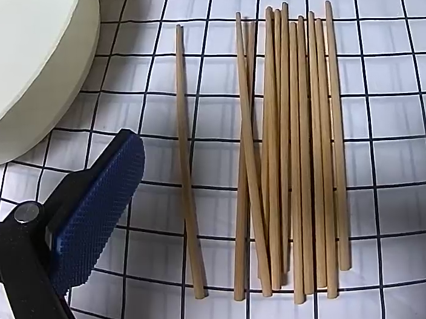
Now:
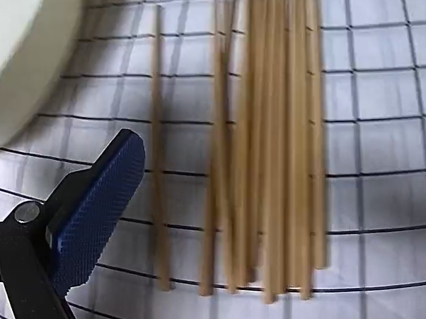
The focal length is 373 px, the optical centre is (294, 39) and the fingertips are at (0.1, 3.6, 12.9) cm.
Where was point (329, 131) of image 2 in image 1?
[347, 149]
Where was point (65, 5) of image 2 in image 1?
[87, 20]
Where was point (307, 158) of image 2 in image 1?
[329, 173]
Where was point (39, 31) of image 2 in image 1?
[67, 47]
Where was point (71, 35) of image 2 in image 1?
[91, 50]
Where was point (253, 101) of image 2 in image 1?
[278, 120]
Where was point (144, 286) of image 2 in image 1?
[178, 295]
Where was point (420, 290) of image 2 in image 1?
out of view
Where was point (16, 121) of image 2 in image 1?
[33, 135]
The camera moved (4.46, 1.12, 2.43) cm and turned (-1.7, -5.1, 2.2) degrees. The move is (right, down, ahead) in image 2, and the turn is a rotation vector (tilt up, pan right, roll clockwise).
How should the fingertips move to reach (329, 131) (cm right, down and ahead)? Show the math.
Match in image 1: (347, 149)
Lens distortion: small
With the camera's turn undone = (347, 149) rotated by (1.7, 5.1, -2.2) degrees = (385, 136)
Parallax in x = 385 - 329 = 56 px
Pixels from centre = 385 - 294 = 91 px
Depth = (focal length * move right - pixels from centre * move ahead) / parallax = (373 * 4.46 - 91 * 2.43) / 56 = (1663.58 - 221.13) / 56 = 1442.45 / 56 = 25.8 cm
Right of the camera ~ 2.5 cm
Down from the camera ~ 6.5 cm
Offset = (right, down, depth) - fingertips = (2.5, 6.5, 25.8) - (0.1, 3.6, 12.9) = (2.4, 2.9, 12.9) cm
If I closed now, would that point be between the fingertips? no
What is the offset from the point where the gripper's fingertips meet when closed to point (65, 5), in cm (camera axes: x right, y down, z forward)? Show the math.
Match in image 1: (87, 20)
Lens distortion: too large to triangulate
Depth by eye ~ 27.5 cm
Right of the camera ~ -19.5 cm
Down from the camera ~ -2.9 cm
Offset = (right, down, depth) - fingertips = (-19.5, -2.9, 27.5) - (0.1, 3.6, 12.9) = (-19.6, -6.5, 14.6) cm
If I closed now, would that point be between the fingertips? no
